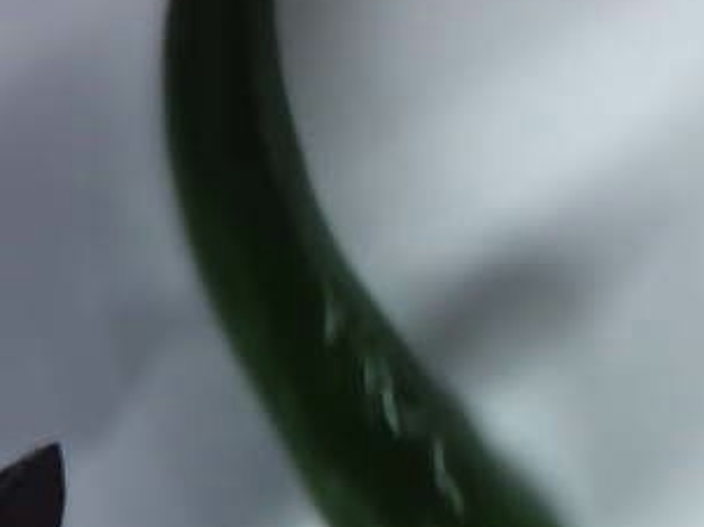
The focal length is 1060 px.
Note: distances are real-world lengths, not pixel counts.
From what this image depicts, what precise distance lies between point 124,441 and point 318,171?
0.195 feet

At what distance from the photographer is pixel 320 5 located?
191 millimetres

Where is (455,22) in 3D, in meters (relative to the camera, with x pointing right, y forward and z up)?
(0.019, 0.192, 0.044)

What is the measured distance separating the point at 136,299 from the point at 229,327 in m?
0.028

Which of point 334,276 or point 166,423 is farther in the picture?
point 166,423

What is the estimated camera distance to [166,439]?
193 millimetres

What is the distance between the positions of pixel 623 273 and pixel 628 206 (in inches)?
0.49

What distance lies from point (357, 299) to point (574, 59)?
64 millimetres

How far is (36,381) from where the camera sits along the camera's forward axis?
19.2 centimetres

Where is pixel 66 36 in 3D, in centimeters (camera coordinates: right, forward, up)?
(-5.0, 19.1, 4.0)

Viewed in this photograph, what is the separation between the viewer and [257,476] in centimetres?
19.2

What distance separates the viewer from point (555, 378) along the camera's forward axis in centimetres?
19.2

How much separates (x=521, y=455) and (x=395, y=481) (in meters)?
0.043

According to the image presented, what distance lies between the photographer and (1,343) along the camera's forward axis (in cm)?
19.2

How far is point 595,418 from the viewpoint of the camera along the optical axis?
192 millimetres

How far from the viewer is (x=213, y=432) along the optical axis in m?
0.192

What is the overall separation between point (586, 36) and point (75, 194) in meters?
0.096

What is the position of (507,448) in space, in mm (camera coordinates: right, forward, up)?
(28, 192, -34)

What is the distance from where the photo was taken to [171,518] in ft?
0.632

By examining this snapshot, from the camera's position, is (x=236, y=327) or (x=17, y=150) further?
(x=17, y=150)

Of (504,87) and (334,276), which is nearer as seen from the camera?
(334,276)
